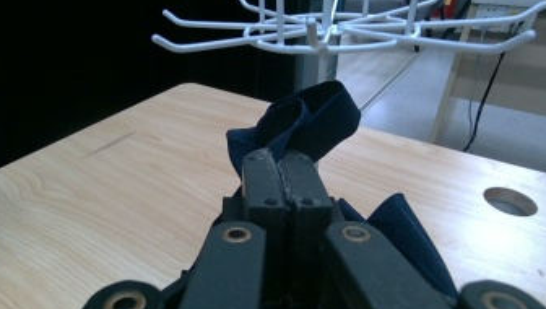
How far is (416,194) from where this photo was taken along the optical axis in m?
0.41

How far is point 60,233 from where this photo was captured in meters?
0.34

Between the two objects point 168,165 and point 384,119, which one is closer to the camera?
point 168,165

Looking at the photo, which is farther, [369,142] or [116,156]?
[369,142]

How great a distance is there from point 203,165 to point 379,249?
15.59 inches

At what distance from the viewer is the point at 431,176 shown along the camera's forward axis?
44.0 cm

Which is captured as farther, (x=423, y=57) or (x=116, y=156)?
(x=423, y=57)

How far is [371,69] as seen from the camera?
2704mm

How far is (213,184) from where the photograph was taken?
41.4 cm

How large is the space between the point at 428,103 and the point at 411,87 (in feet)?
0.83

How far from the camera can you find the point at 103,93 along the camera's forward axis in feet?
4.02

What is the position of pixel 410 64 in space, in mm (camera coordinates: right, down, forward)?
(1043, -688, 2790)

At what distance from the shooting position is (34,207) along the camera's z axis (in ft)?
1.22

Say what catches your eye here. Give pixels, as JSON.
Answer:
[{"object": "dark blue fabric strap", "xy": [309, 121]}, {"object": "white wire rack", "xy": [325, 33]}]

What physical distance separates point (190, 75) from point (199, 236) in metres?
1.24

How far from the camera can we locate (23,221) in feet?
1.16

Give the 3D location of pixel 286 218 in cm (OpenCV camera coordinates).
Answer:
(0.3, 1.5, 8.2)

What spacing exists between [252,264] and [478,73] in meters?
1.53
